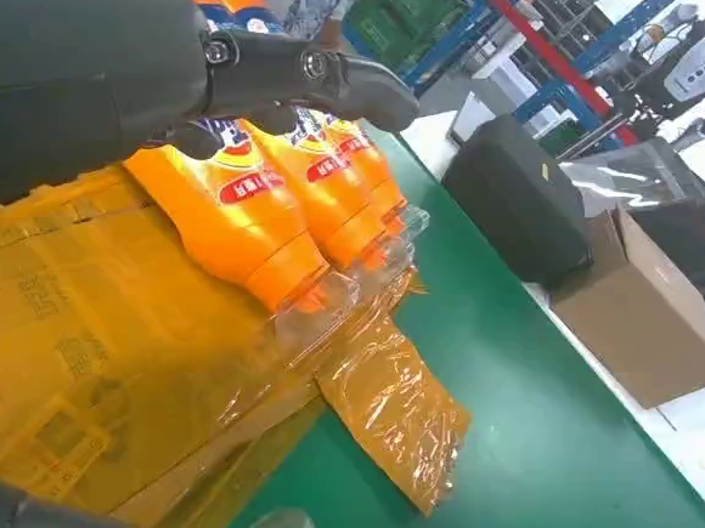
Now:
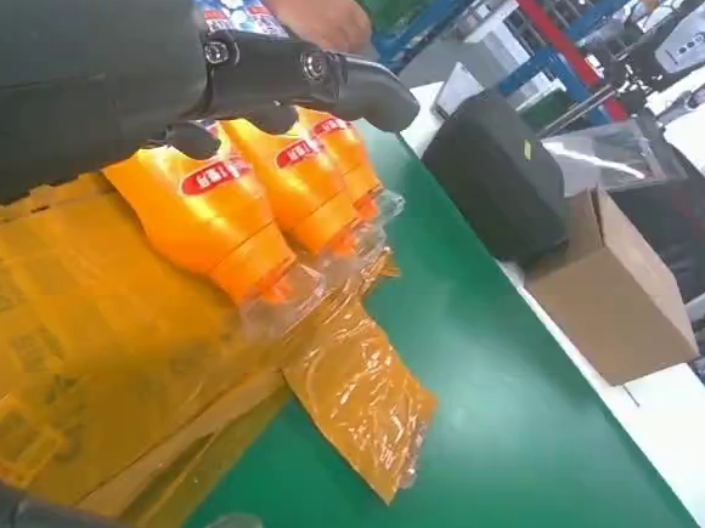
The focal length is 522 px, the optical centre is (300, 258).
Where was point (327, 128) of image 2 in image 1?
[352, 146]
